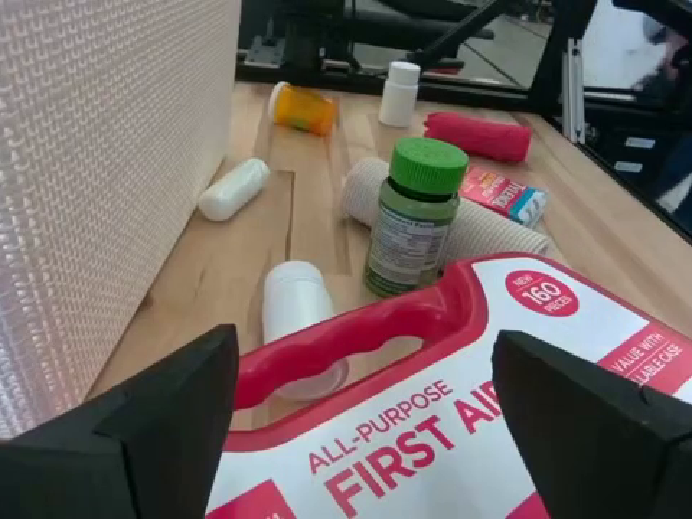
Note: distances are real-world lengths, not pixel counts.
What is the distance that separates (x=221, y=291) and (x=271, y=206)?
146mm

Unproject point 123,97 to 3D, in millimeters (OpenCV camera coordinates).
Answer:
(-109, -79, 222)

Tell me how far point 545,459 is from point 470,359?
9.0 cm

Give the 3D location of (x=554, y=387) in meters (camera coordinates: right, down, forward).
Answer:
(0.037, 0.022, 0.083)

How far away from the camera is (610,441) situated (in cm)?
7.0

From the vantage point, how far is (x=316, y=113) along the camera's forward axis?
0.66 m

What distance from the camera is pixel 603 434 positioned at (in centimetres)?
7.2

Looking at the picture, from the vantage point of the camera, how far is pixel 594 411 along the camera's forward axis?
0.241 ft

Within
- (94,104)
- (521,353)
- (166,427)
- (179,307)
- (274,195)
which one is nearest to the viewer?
(166,427)

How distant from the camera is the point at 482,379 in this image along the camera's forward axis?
6.67 inches

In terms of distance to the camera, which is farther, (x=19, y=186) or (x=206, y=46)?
(x=206, y=46)

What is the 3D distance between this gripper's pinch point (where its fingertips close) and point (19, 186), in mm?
130

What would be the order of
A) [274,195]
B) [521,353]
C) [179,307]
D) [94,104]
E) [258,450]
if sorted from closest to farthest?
1. [521,353]
2. [258,450]
3. [94,104]
4. [179,307]
5. [274,195]

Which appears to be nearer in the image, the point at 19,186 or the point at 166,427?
the point at 166,427

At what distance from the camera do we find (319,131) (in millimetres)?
661

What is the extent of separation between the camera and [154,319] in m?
0.31

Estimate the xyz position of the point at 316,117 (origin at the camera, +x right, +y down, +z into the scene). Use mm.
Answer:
(-42, -200, 657)

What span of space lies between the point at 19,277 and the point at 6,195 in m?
0.03

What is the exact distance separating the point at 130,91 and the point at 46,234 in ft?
0.31

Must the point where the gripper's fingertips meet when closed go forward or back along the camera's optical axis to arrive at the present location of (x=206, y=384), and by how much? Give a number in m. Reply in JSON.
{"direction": "back", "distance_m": 0.027}

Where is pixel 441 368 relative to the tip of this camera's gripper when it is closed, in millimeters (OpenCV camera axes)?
(30, 19, 61)

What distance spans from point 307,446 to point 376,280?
240mm

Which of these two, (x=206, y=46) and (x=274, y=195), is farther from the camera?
(x=274, y=195)

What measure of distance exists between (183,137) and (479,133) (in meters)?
0.47

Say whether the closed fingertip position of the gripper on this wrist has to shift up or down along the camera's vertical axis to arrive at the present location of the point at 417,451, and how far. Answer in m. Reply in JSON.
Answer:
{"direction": "down", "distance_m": 0.039}

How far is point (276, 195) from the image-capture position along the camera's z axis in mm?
492

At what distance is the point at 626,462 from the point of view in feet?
0.22
